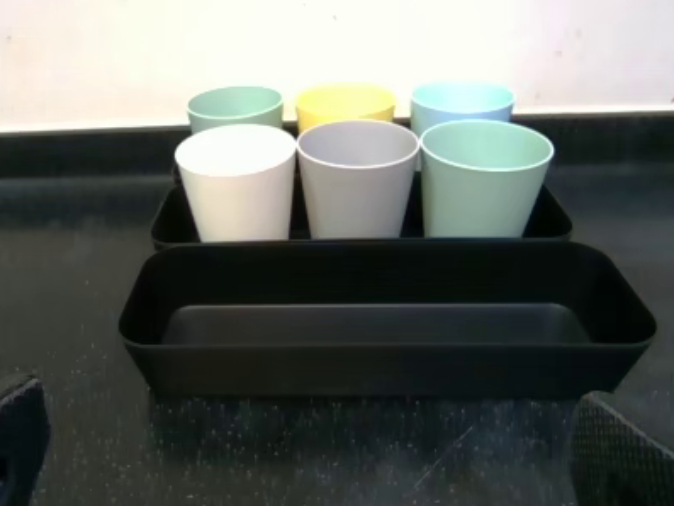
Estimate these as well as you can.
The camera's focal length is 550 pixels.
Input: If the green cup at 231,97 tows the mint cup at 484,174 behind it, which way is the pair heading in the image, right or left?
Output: left
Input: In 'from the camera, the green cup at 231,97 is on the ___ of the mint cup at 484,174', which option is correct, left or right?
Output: left
